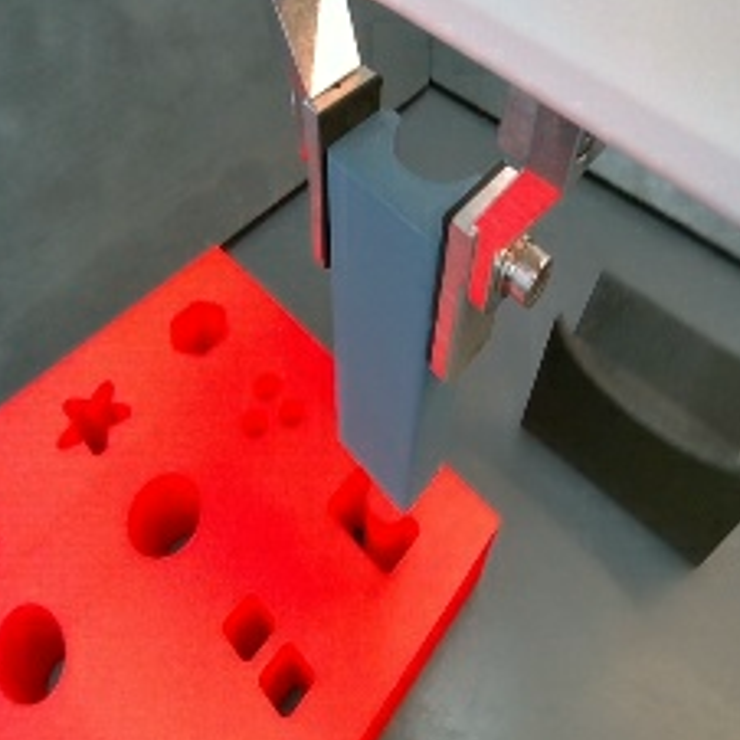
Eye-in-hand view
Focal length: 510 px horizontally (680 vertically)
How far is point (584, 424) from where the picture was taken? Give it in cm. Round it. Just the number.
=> 30
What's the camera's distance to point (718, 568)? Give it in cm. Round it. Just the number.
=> 29
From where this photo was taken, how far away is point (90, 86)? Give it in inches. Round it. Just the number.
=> 14
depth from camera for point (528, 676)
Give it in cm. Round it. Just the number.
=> 26
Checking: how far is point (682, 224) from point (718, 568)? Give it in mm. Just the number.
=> 246
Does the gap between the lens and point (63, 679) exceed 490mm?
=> No.
